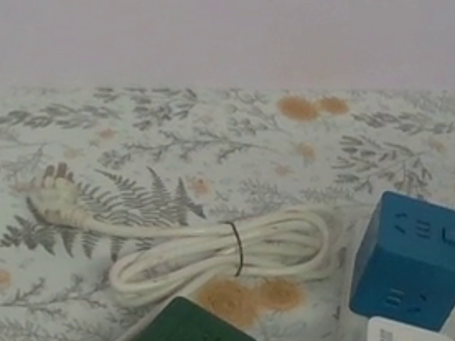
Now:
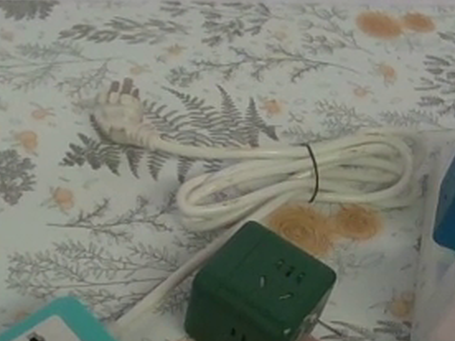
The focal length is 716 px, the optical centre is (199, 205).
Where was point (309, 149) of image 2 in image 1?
[233, 226]
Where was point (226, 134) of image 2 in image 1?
[156, 213]
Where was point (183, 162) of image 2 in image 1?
[116, 241]
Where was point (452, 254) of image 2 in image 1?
[364, 322]
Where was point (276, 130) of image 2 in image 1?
[203, 209]
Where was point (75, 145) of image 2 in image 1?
[11, 227]
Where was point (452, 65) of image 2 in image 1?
[365, 144]
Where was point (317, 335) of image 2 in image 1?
out of view
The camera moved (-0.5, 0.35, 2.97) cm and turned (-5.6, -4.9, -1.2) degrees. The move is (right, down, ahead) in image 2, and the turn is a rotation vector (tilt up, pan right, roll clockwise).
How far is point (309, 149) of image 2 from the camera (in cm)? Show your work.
Match in image 1: (233, 226)
Lens distortion: small
Without the rotation = (233, 226) rotated by (5.6, 4.9, 1.2) degrees = (295, 157)
Disparity in x = 295 − 309 = -14 px
Pixels from centre = 295 − 199 = 96 px
Depth = (focal length × move right − pixels from centre × move ahead) ÷ disparity = (716 × (-0.5) − 96 × 2.97) ÷ (-14) = (-358 − 285.12) ÷ (-14) = -643.12 ÷ (-14) = 45.9 cm
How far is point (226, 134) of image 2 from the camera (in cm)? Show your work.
Match in image 1: (156, 213)
Lens distortion: small
Without the rotation = (156, 213) rotated by (5.6, 4.9, 1.2) degrees = (218, 143)
Disparity in y = 143 − 134 = 9 px, too small to triangulate
Depth by eye ≈ 51.6 cm
